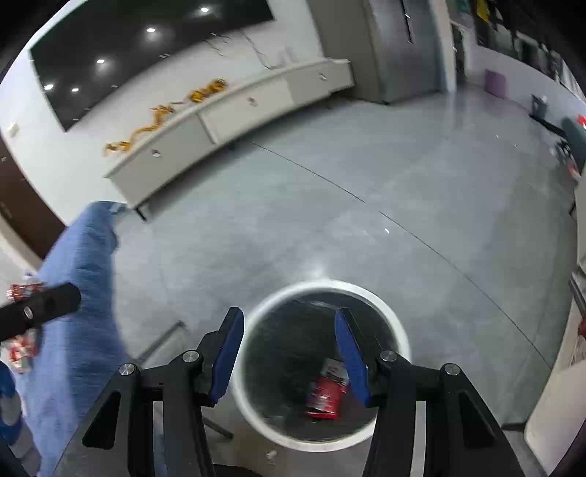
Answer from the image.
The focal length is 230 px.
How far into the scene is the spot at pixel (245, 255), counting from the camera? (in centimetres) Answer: 78.5
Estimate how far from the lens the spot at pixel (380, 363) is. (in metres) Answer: 0.077
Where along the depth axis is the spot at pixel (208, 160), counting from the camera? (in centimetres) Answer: 140.0
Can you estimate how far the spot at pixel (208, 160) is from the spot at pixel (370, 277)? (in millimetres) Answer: 1331
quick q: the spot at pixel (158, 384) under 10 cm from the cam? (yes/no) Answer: Yes
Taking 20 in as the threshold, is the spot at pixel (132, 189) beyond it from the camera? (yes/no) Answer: Yes
